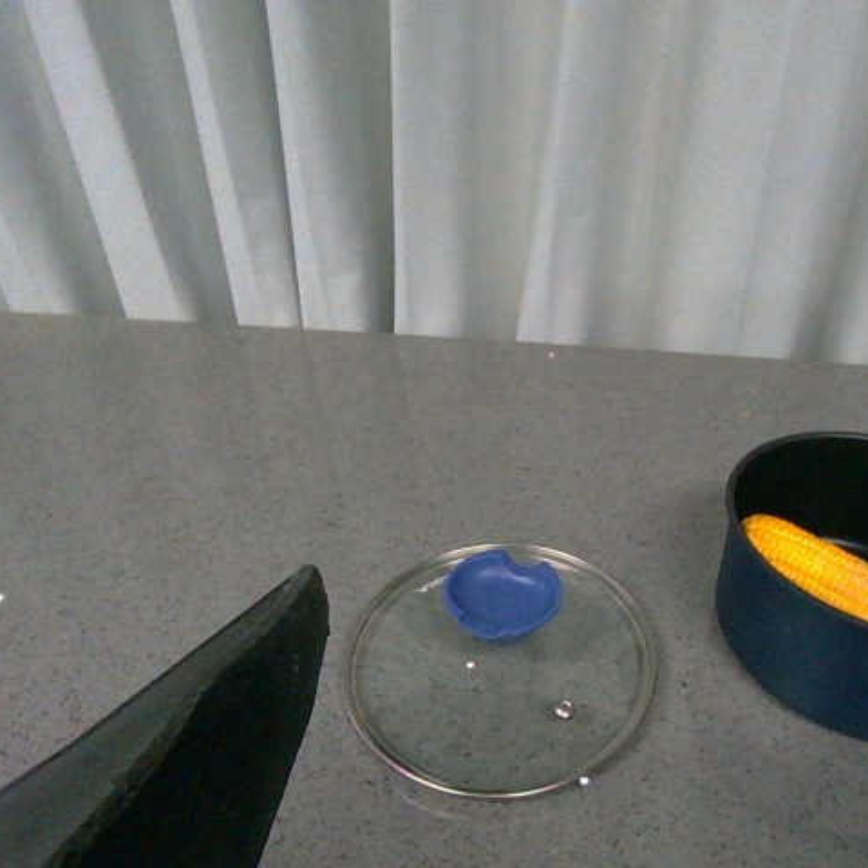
the lid seen at (514, 715) - width:
16.5 centimetres
point-to-point distance the lid seen at (514, 715)–the corn seen at (830, 574):
18.2 centimetres
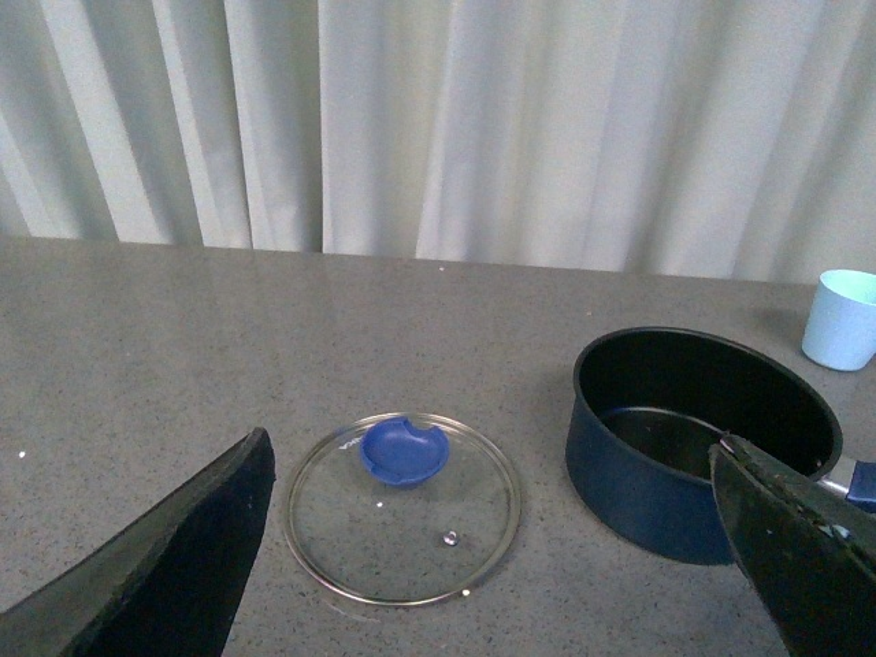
point-to-point distance the lid seen at (403, 507)–the pot seen at (661, 393):
24.3 centimetres
